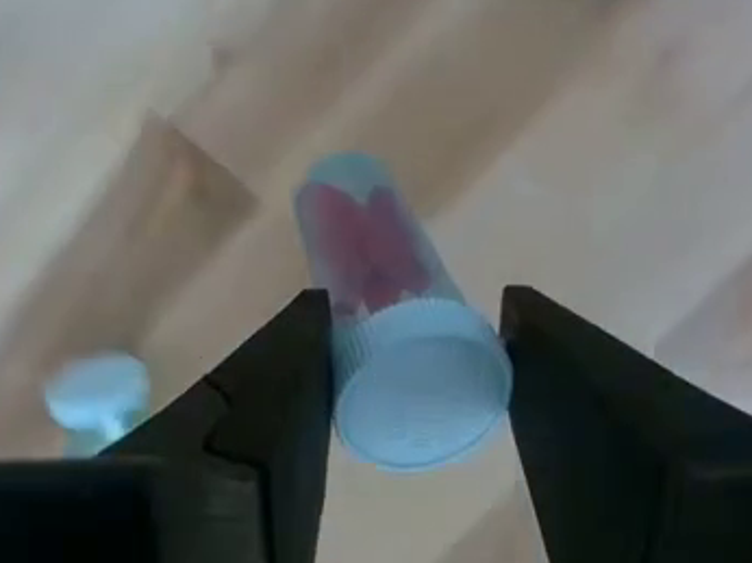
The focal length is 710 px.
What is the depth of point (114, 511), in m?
0.036
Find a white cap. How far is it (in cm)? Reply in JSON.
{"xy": [420, 359], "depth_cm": 9.2}
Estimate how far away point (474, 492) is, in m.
0.241
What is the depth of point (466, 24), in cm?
19.8
